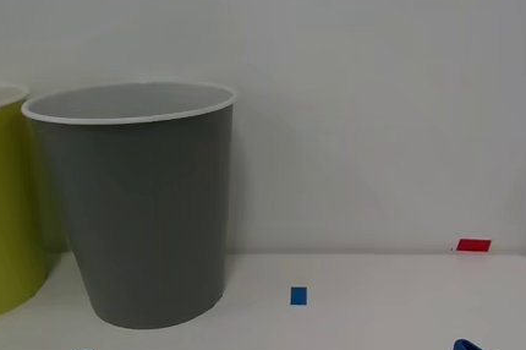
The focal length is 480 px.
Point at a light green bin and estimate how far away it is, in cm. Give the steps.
Pixel: (6, 195)
Edge pixels: (14, 86), (14, 306)
Size in the image = 306 - 86 = 220 px
True size: about 25.3 cm
Depth = focal length * true size / size in the image = 480 * 25.3 / 220 = 55.2 cm
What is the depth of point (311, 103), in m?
0.58
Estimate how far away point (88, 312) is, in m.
0.54
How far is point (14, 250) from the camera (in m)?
0.53
